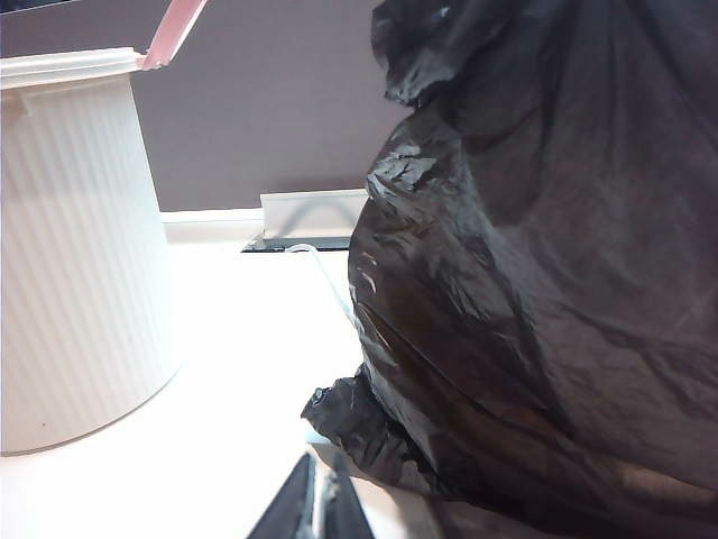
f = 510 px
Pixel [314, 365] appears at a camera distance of 43.4 centimeters.
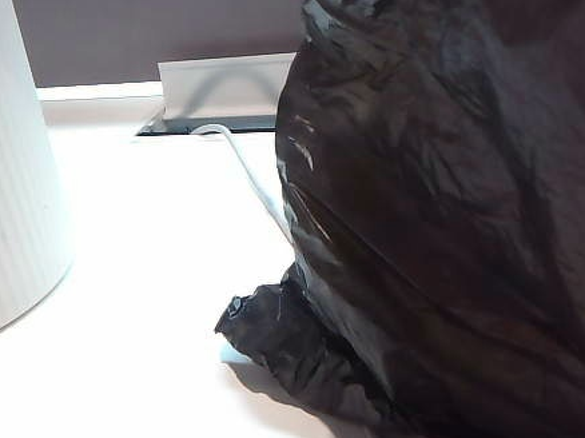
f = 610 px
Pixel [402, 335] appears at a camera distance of 21.3 centimeters.
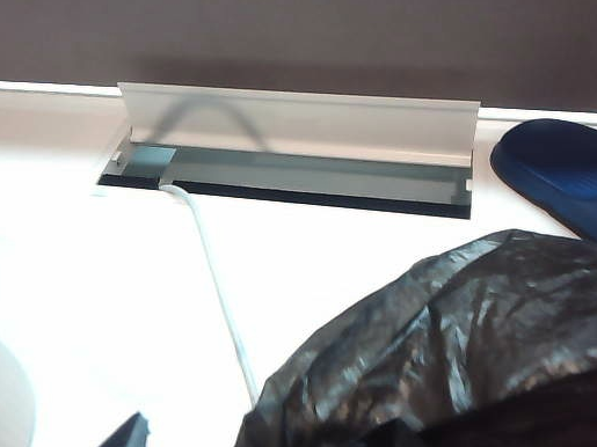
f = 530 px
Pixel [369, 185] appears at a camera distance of 51.5 centimeters.
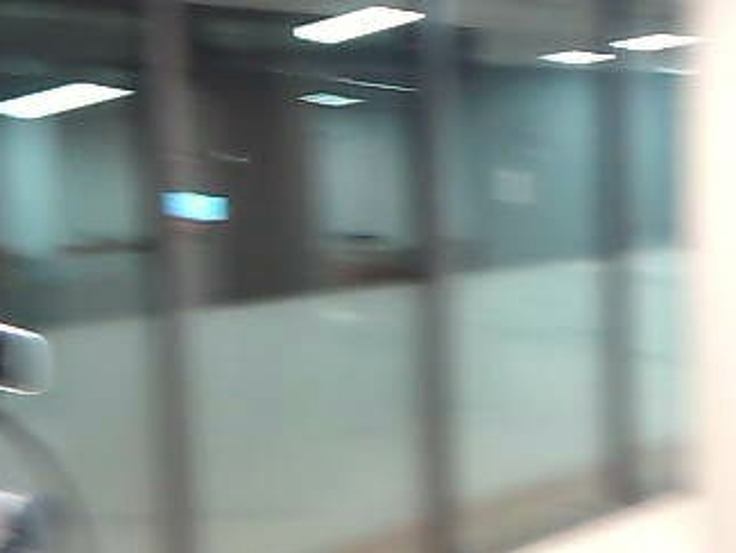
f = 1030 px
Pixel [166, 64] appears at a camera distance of 314.7 centimeters.
